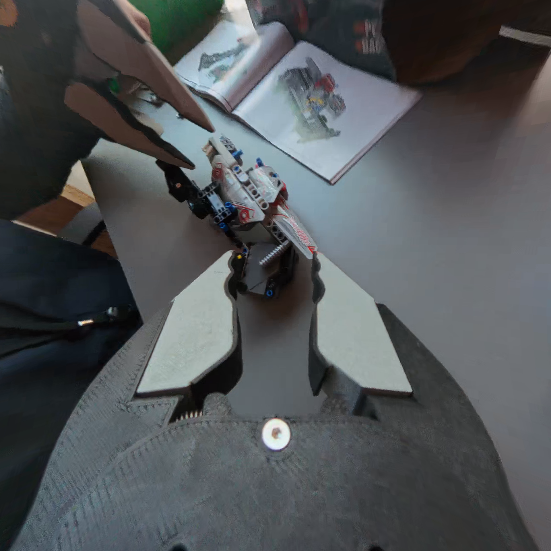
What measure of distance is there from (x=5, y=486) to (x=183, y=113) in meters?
0.331

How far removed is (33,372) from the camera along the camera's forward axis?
0.755 feet

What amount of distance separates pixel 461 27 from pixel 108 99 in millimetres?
338

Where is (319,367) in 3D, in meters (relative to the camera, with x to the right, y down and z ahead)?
(0.014, 0.029, 0.072)

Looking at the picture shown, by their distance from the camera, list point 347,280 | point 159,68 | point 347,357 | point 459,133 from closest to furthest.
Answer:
point 347,357 → point 347,280 → point 159,68 → point 459,133

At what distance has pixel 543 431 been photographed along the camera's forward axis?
141 mm

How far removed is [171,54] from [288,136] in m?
0.351

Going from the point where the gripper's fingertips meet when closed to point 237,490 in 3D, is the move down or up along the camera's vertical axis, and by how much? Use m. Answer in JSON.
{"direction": "down", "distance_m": 0.053}

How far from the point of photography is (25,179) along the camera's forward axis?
1.116 ft

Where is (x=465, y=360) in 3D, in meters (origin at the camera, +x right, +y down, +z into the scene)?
(0.134, 0.060, 0.163)

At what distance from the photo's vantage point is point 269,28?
308mm

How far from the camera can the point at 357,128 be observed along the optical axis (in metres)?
0.247

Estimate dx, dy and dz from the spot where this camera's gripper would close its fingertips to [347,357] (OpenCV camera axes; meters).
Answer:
(0.023, 0.039, -0.081)

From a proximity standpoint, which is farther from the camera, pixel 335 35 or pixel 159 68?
pixel 335 35

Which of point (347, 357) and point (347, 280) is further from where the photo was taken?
point (347, 280)

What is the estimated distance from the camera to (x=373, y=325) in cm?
8.3

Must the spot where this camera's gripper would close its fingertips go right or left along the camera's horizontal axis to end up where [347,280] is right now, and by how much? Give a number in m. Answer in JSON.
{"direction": "right", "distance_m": 0.034}

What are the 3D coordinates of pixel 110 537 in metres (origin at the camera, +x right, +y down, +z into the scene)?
(-0.026, 0.042, 0.037)

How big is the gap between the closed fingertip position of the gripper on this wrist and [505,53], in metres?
0.296

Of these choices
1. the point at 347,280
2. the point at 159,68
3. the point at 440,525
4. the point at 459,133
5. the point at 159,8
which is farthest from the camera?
the point at 159,8

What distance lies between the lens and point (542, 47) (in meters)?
0.206

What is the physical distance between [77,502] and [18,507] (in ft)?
0.881

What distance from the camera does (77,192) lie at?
103.0 cm

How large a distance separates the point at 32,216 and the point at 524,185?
1365 mm

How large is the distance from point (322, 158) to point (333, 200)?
0.053 meters

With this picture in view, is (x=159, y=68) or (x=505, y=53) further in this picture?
(x=505, y=53)

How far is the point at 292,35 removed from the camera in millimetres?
307
